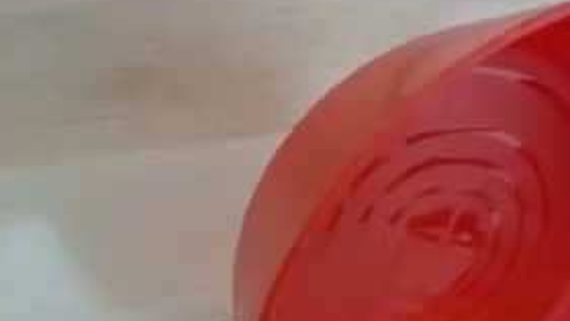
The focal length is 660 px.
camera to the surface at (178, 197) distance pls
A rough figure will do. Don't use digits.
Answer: eighteen centimetres
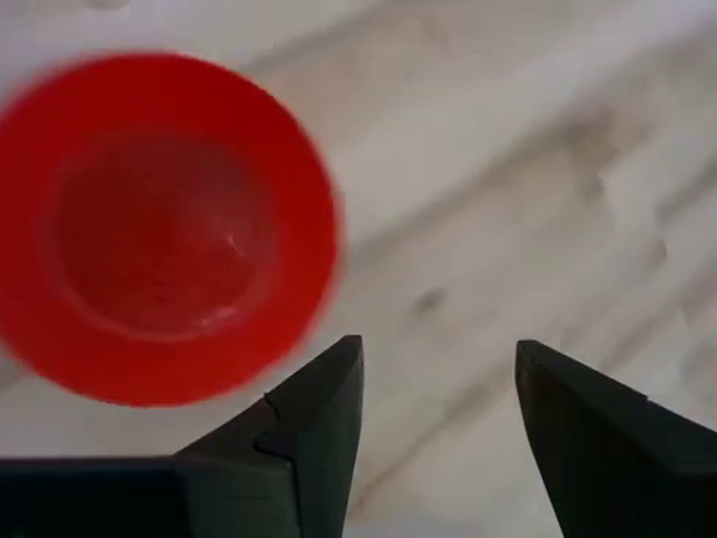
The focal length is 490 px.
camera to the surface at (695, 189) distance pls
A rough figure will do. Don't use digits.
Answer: thirty-five centimetres
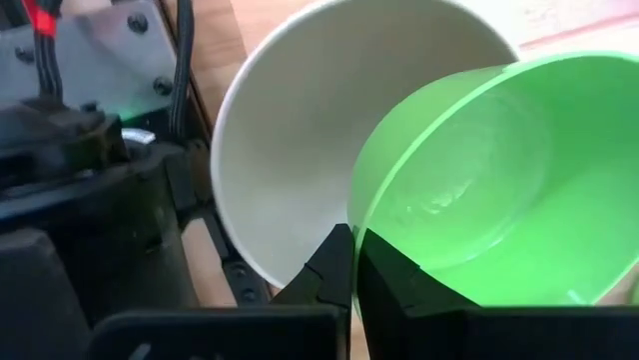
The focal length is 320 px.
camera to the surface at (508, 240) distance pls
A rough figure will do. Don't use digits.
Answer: sixteen centimetres
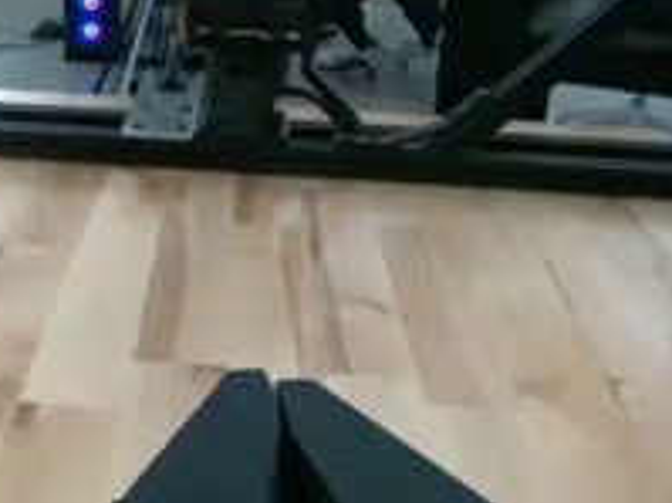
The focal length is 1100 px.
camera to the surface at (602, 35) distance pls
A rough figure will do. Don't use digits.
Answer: seventy-five centimetres
